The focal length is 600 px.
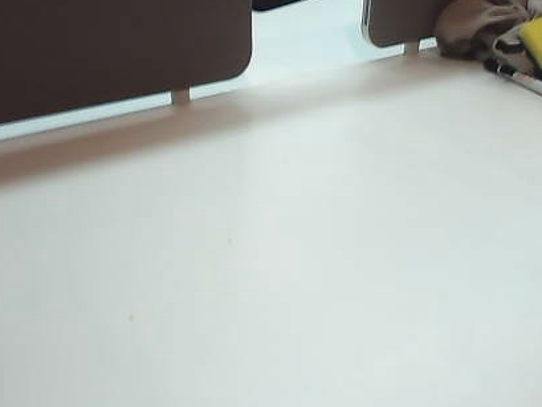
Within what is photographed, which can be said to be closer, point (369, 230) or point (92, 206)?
point (369, 230)

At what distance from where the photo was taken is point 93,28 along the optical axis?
65.8cm

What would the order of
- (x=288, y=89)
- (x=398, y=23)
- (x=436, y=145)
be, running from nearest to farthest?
1. (x=436, y=145)
2. (x=288, y=89)
3. (x=398, y=23)

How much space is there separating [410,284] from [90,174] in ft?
1.112

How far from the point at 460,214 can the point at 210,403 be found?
0.996ft

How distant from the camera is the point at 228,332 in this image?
0.410m

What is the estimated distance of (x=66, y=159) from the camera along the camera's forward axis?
2.097 feet

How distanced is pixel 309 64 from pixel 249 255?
500 mm

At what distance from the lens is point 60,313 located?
0.428m

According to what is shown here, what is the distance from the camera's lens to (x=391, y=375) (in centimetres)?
37.4

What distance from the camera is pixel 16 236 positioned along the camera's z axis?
0.515 m

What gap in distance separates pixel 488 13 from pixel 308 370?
2.296ft

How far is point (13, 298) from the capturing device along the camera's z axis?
44.3 centimetres

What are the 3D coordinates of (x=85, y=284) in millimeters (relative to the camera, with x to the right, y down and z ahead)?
(-140, 61, 458)

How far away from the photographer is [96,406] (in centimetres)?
35.5

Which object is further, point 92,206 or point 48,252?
point 92,206

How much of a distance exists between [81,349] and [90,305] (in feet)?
0.148

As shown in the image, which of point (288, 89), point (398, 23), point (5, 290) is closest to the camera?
point (5, 290)

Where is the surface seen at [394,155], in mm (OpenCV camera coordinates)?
(133, -51, 650)

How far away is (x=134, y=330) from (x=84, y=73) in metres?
0.365

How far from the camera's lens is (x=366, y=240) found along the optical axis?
1.667 ft

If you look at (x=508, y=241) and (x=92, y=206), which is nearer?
(x=508, y=241)

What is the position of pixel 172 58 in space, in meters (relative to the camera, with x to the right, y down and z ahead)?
(-0.115, -0.170, 0.727)
